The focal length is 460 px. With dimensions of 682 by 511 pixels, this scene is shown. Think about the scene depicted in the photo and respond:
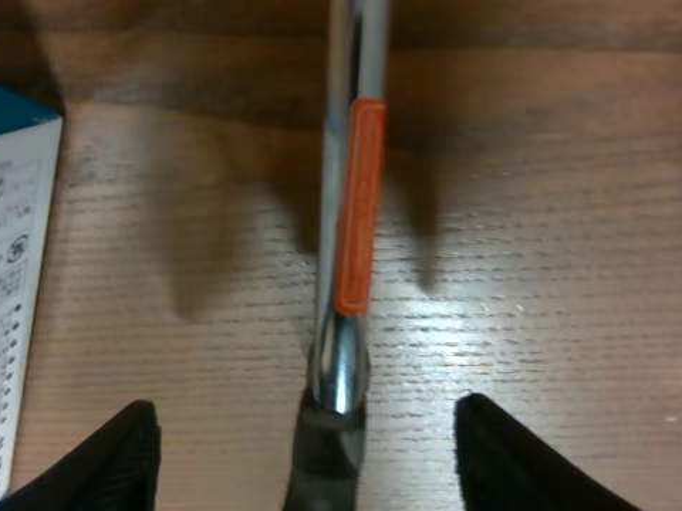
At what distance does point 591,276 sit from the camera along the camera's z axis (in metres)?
0.111

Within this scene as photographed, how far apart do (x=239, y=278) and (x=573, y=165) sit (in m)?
0.080

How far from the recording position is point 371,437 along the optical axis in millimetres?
137

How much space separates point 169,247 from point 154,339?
3.0 cm

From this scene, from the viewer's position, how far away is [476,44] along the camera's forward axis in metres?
0.089

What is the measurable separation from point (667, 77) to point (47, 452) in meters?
0.194

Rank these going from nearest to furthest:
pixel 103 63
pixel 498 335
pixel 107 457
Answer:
pixel 107 457 < pixel 103 63 < pixel 498 335

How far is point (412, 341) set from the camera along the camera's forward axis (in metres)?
0.121

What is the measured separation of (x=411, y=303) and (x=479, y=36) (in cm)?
6.1

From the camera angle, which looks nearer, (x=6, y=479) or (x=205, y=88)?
(x=205, y=88)

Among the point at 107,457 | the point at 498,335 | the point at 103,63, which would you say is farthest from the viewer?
the point at 498,335

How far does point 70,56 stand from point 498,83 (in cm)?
8.6

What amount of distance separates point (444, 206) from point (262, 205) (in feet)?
0.134

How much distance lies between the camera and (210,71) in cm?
9.1

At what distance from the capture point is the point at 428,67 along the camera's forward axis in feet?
0.297

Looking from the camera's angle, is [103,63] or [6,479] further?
[6,479]

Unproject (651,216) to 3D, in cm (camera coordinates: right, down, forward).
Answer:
(6.9, -0.9, 10.4)

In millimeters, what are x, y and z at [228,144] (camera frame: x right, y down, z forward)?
(-24, -24, 98)

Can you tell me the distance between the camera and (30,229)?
0.097 m

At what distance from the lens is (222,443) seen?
0.141 metres

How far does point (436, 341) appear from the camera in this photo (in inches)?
4.76

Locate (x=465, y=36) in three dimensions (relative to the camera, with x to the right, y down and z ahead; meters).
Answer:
(0.023, -0.042, 0.088)
